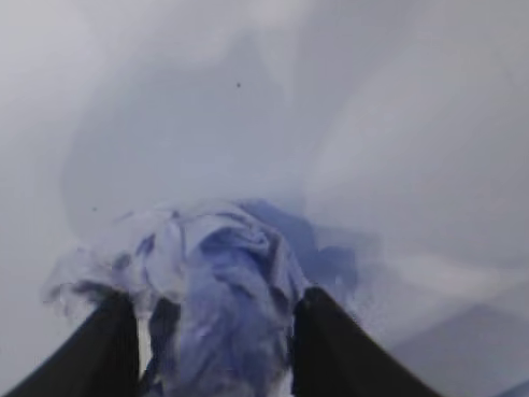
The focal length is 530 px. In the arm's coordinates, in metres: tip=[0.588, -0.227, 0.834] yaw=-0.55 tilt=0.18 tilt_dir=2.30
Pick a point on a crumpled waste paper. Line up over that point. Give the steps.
Crumpled waste paper: at (226, 269)
Going straight down, the gripper lands at: (212, 305)
Error right in the image ≈ 0.005 m
Error up in the image ≈ 0.017 m
Image right, in the arm's axes = (cos(yaw), sin(yaw)) = (cos(-0.55), sin(-0.55)) = (0.853, -0.523)
Image up, in the arm's axes = (-sin(yaw), cos(yaw)) = (0.523, 0.853)
Move = error right × image right + error up × image up = 0.005 × (0.853, -0.523) + 0.017 × (0.523, 0.853) = (0.013, 0.012) m
New position = tip + move = (0.588, -0.227) + (0.013, 0.012) = (0.601, -0.215) m
Distance to move = √(0.013² + 0.012²) = 0.018 m
Already lined up (within 0.02 m)? 0.018 < 0.02, so yes
